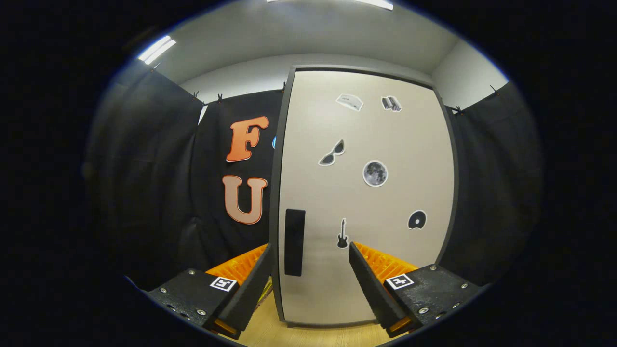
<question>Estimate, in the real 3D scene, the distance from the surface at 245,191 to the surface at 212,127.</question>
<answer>Around 70.2 centimetres, point to point.</answer>
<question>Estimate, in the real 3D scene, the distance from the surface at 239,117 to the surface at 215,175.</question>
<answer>Around 53.3 centimetres, point to point.</answer>
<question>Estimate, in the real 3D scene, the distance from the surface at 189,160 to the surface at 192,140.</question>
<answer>Around 19.8 centimetres, point to point.</answer>
